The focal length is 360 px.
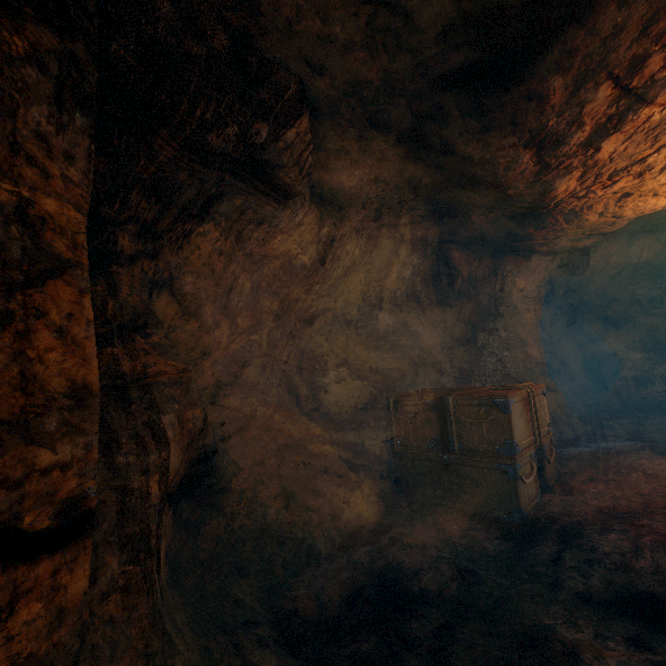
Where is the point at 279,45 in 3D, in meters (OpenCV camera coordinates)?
(-0.47, -2.53, 3.16)

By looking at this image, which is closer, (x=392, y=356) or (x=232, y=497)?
(x=232, y=497)

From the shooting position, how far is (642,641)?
275 centimetres

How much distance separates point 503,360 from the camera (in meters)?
10.1

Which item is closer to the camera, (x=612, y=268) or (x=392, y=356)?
(x=392, y=356)

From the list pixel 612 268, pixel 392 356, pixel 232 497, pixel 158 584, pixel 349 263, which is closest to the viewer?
pixel 158 584

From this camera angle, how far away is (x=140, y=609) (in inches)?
88.9

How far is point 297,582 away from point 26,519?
329 centimetres

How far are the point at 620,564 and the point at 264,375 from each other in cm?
560

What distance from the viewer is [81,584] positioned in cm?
159

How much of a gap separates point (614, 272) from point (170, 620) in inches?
579

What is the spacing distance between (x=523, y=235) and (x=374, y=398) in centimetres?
507

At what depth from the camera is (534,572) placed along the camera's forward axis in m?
3.76

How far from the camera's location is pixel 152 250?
3.67 m

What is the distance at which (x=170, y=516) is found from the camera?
3.12 metres

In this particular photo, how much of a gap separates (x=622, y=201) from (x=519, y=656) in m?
6.79

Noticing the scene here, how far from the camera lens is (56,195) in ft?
5.70

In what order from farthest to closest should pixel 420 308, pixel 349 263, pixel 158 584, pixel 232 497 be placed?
pixel 420 308 → pixel 349 263 → pixel 232 497 → pixel 158 584

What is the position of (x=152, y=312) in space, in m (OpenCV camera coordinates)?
(-1.72, -0.20, 3.40)

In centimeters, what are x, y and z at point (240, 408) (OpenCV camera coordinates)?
(-142, 116, 547)

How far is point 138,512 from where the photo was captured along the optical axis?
248cm

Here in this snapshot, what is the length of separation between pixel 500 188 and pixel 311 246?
310cm
